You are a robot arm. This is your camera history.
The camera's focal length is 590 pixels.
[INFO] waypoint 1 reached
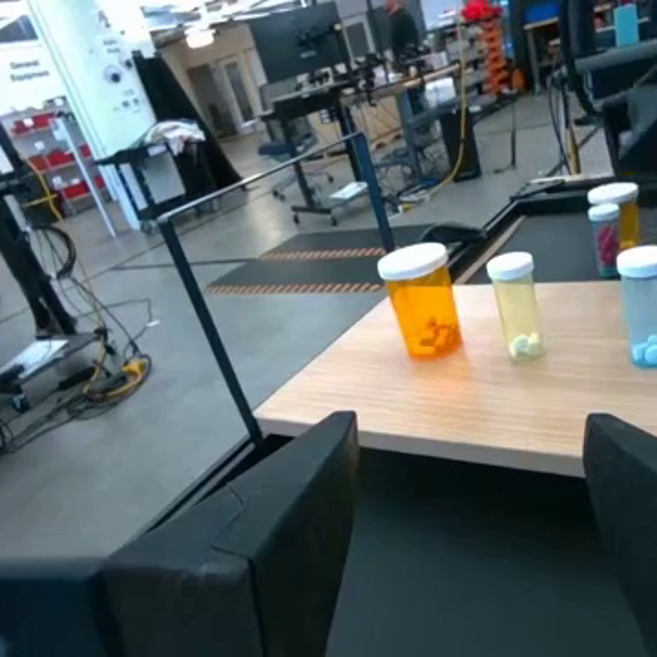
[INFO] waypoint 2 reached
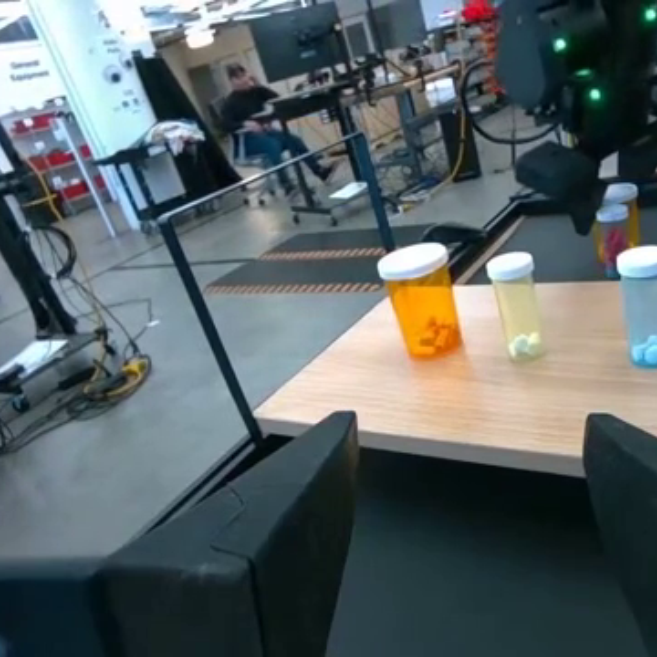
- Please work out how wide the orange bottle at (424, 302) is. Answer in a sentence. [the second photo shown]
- I'd put it at 4.1 cm.
